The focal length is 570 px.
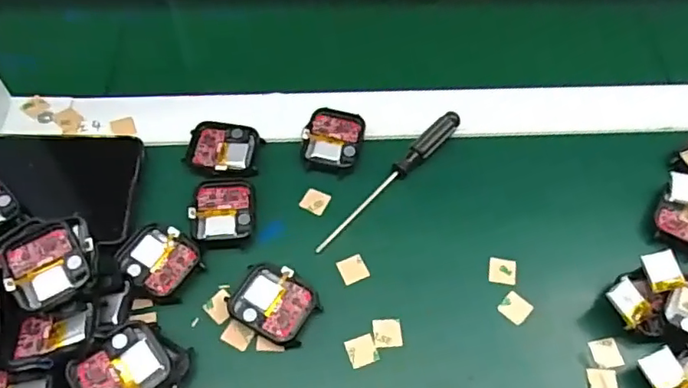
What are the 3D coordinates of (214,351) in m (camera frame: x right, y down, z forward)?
(-0.070, 0.085, 0.309)

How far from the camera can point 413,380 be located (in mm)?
305

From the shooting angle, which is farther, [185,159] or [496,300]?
[185,159]

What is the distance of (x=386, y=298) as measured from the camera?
12.97 inches

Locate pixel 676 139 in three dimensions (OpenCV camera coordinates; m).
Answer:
(0.223, -0.037, 0.385)

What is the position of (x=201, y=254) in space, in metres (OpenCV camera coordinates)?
(-0.082, 0.035, 0.333)

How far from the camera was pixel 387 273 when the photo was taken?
0.34m

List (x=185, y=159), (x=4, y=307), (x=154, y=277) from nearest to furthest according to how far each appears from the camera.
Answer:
(x=4, y=307), (x=154, y=277), (x=185, y=159)

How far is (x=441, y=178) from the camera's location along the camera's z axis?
1.210 feet

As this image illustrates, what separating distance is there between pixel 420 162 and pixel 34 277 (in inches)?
9.09

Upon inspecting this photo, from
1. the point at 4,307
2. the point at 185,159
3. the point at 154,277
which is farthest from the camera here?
the point at 185,159

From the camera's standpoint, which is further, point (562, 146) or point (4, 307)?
point (562, 146)

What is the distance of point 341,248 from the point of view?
1.129 ft

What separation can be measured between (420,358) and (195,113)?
21.6cm

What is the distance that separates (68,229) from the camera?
0.30m

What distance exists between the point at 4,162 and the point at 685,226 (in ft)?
1.53

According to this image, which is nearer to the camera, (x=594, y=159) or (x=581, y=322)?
(x=581, y=322)

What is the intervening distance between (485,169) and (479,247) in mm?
56

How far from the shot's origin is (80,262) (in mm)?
298

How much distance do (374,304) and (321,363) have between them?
4.4cm

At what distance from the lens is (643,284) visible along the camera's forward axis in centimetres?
32.2

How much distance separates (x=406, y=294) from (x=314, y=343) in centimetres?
6.0

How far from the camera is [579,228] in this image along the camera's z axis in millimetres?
356
